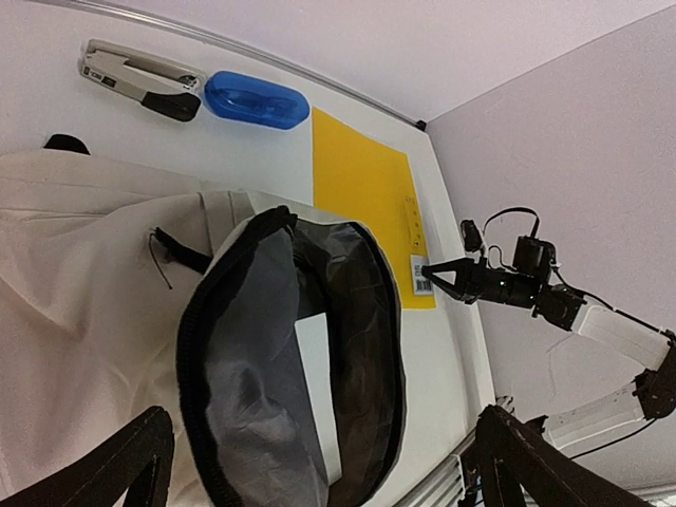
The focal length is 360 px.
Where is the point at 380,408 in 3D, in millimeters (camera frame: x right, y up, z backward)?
(52, -164, -338)

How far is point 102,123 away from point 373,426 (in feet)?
1.37

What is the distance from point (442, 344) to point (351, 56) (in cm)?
56.8

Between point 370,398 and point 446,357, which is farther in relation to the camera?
point 446,357

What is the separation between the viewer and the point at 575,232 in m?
0.67

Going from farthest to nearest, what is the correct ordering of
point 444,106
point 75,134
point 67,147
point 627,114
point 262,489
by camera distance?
point 444,106 > point 627,114 > point 75,134 > point 67,147 > point 262,489

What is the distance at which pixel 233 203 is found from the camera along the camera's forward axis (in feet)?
0.73

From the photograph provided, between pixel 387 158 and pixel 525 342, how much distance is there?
0.53m

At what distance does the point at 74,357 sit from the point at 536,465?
184mm

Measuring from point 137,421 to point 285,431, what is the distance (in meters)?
0.08

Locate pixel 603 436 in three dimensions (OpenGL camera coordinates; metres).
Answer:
(0.539, -0.372, -0.493)

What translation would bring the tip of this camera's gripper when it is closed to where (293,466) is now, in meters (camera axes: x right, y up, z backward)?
(-0.017, -0.047, -0.048)

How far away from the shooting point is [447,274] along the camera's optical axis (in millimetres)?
627

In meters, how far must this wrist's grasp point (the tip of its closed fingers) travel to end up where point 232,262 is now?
0.07

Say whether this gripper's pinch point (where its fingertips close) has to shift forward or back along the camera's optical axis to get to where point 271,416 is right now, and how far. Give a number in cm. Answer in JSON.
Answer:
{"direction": "forward", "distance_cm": 4.3}

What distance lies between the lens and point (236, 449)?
108 mm

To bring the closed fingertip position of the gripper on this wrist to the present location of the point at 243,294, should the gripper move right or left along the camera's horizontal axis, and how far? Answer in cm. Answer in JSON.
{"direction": "left", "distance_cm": 3.3}

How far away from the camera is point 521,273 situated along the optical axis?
1.788ft

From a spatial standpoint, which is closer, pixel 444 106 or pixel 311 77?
pixel 311 77

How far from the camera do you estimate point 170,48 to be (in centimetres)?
39.4

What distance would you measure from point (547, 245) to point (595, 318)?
0.482ft

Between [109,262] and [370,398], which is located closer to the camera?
[109,262]

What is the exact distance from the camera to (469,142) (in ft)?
2.77

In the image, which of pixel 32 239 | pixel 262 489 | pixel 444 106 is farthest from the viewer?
pixel 444 106

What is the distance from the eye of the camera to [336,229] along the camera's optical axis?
1.147ft

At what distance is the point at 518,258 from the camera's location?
21.58 inches

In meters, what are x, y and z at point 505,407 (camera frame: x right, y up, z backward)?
(0.431, -0.392, -0.749)
